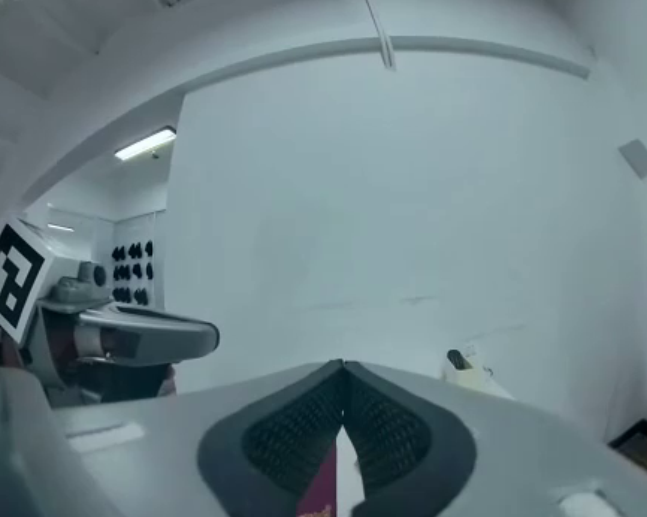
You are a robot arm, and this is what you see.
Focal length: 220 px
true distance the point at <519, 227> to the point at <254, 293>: 94 cm
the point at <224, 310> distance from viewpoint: 78 cm
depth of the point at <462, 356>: 56 cm
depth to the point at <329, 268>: 72 cm
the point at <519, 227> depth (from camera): 61 cm
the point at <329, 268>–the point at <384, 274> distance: 18 cm
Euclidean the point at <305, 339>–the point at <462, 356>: 49 cm
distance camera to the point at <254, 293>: 76 cm
